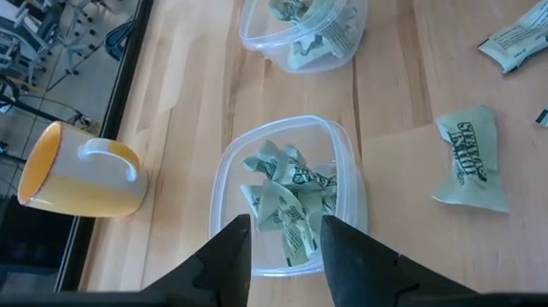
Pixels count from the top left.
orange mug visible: yes
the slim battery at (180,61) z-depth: no slim battery in view
